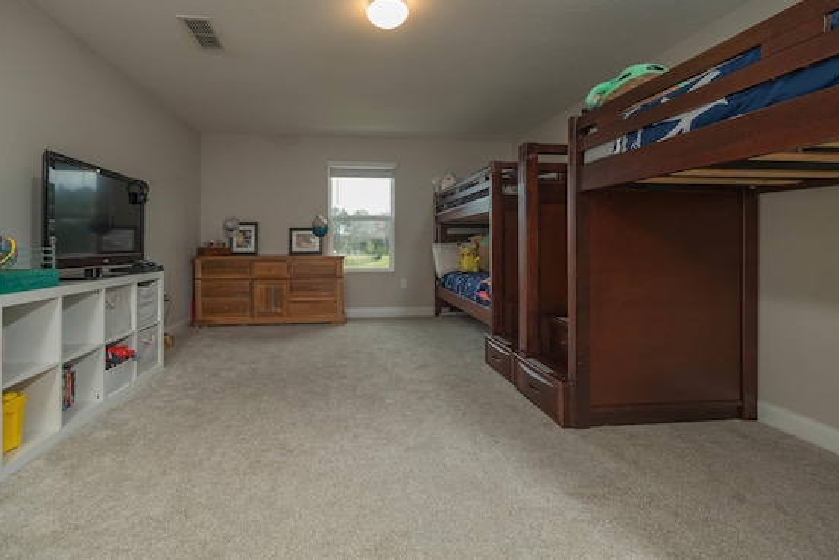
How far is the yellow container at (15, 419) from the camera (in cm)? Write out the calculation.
Edge pixels: (14, 390), (14, 450)
Physical span: about 24.0 cm
Span in pixels = 450 - 390 = 60 px
Focal length: about 430 px
Depth = focal length * physical span / span in pixels = 430 * 24.0 / 60 = 172.0 cm
